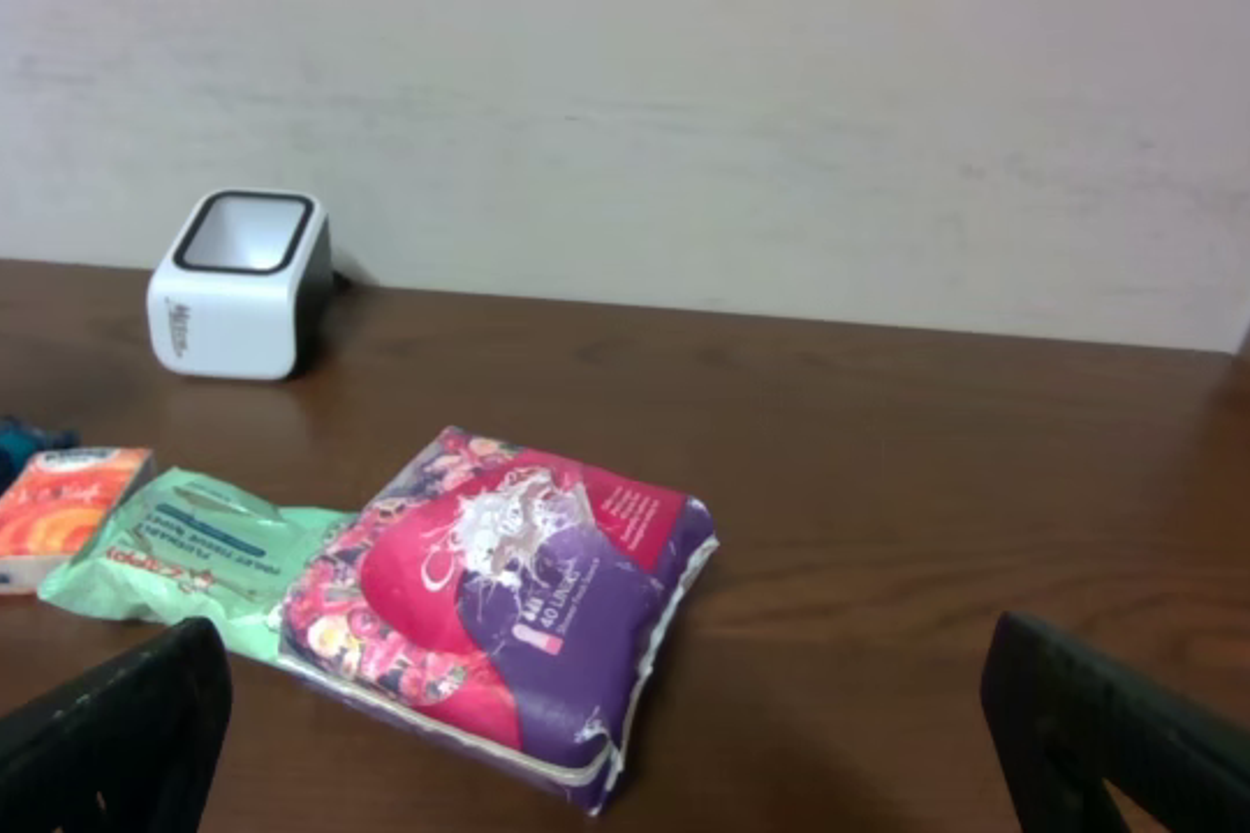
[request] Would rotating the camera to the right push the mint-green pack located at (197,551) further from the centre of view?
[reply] yes
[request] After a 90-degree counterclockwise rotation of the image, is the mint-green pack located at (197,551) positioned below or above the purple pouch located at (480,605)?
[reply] below
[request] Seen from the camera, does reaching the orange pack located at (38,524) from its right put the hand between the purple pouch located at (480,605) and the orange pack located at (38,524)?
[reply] yes
